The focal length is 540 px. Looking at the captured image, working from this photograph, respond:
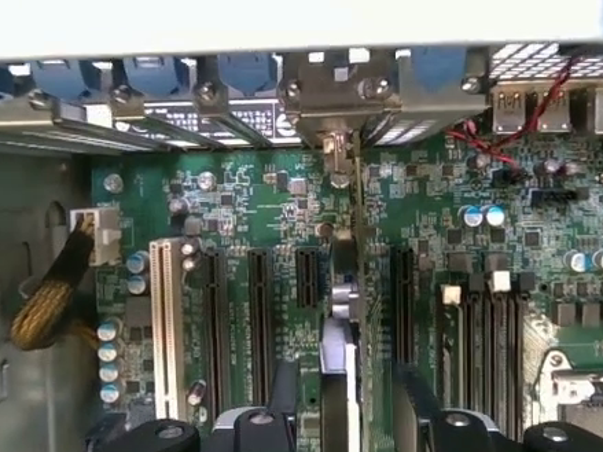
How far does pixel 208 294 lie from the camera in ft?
0.775

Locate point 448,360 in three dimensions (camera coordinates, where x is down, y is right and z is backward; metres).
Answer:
(0.059, 0.064, -0.236)

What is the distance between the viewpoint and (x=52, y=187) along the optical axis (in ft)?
0.729

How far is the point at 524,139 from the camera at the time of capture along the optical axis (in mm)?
228

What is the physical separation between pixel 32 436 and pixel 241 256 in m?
0.106

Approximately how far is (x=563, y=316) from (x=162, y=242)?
173mm

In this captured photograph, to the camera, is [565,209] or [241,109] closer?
[241,109]

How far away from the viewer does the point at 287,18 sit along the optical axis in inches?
3.26

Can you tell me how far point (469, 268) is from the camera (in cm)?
23.2

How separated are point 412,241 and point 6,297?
0.160m

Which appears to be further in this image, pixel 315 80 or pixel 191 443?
pixel 315 80

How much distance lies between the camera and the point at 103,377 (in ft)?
0.781

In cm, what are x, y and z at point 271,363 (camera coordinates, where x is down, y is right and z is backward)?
(6.0, -1.3, -24.0)

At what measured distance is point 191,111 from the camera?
0.431ft

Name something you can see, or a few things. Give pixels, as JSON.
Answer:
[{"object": "card", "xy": [341, 344]}]

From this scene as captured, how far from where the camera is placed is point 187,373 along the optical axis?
243mm

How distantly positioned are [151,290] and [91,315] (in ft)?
0.114
